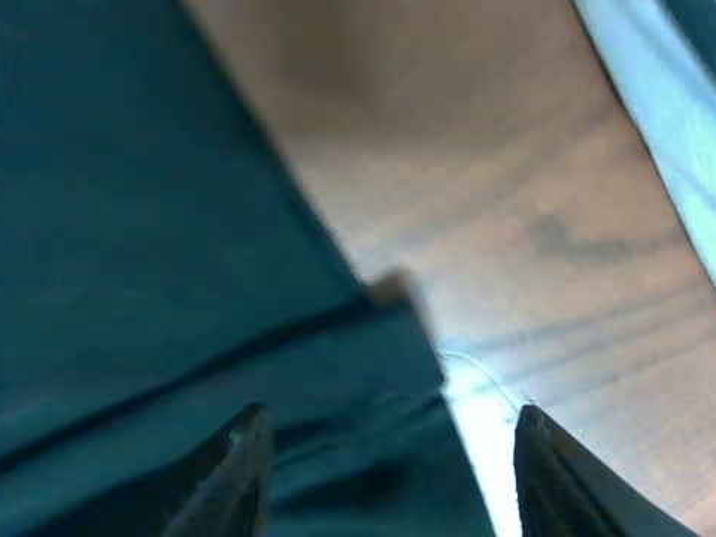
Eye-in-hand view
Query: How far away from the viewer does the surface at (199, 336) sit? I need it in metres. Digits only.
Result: 0.198
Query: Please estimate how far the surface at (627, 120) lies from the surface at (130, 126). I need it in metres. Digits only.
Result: 0.187
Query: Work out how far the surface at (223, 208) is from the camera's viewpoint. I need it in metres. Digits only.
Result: 0.186
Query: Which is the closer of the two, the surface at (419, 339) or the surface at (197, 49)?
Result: surface at (197, 49)
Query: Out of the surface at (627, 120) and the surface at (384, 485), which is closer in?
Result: surface at (627, 120)
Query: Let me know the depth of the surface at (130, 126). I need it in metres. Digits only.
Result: 0.180
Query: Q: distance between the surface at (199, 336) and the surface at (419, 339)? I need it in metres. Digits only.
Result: 0.089
